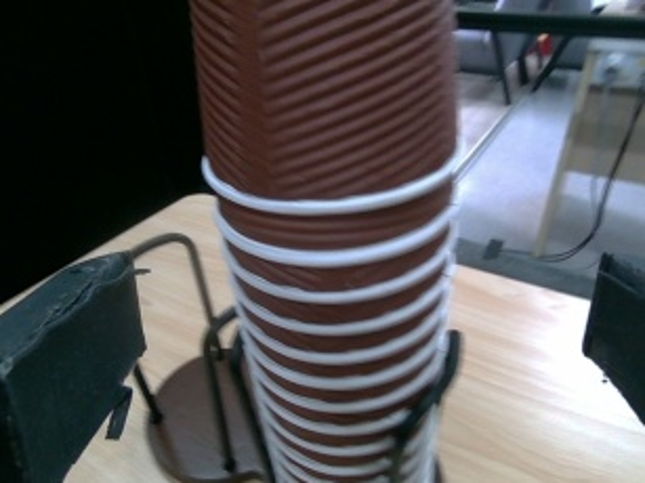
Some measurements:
pixel column 284, row 114 camera depth:
12 cm
pixel column 198, row 311 camera range:
42 cm
pixel column 541, row 141 depth estimate:
240 cm
pixel column 103, row 473 z distance from camera:
29 cm
depth at pixel column 625, row 158:
126 cm
line length pixel column 347, row 187 to pixel column 103, row 473:
28 cm
